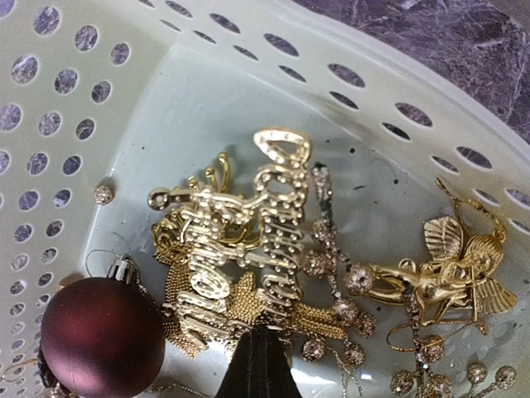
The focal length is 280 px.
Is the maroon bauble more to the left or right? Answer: left
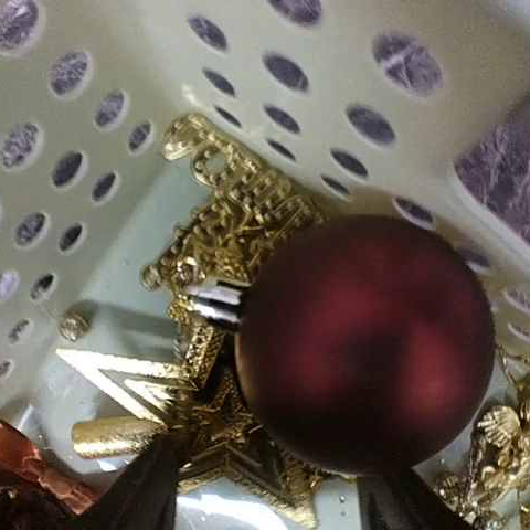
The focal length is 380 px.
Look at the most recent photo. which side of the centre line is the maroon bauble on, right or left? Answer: right
